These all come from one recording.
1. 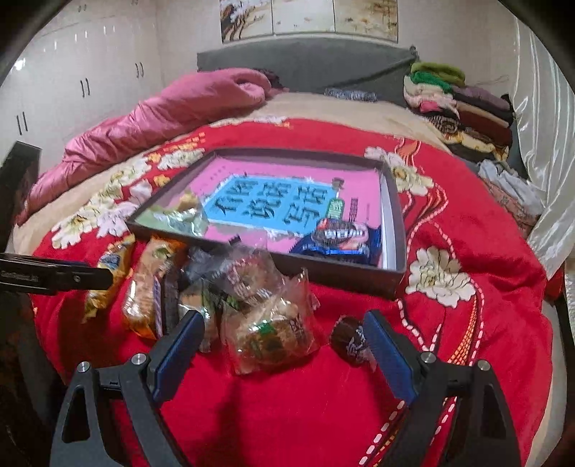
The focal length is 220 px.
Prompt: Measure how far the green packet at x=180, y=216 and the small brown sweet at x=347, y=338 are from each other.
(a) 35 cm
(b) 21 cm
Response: b

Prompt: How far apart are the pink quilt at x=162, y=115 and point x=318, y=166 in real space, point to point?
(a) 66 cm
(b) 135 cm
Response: a

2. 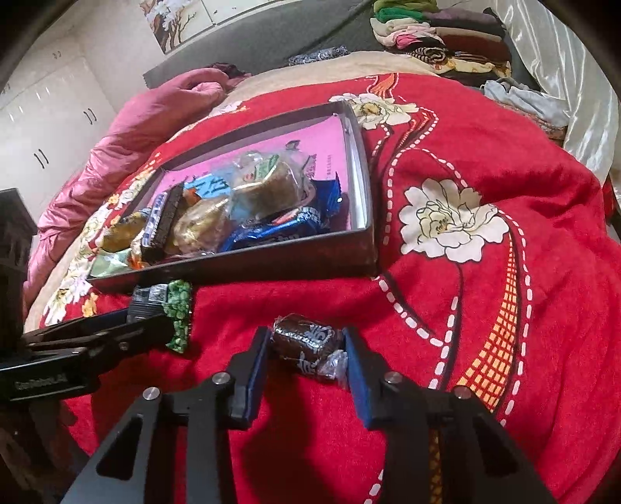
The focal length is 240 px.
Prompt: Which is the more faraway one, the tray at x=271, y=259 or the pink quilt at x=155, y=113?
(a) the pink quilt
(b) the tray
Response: a

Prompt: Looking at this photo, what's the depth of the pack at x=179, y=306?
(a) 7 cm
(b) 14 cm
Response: b

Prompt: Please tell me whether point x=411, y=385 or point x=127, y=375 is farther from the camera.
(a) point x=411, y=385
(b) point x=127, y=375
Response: b

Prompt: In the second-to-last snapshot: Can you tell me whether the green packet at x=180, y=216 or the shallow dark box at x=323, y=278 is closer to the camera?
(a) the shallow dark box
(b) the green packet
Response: a

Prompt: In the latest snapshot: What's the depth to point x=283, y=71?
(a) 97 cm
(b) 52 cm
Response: a

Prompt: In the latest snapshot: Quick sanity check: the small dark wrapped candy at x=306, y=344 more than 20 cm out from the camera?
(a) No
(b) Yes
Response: a

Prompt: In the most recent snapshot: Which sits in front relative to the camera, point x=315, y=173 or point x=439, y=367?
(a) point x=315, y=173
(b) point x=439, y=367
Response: b

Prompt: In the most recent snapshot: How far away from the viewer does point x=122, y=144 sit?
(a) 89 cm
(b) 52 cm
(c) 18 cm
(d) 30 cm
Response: b

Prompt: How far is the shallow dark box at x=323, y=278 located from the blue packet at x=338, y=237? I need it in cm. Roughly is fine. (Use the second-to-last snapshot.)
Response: 4 cm

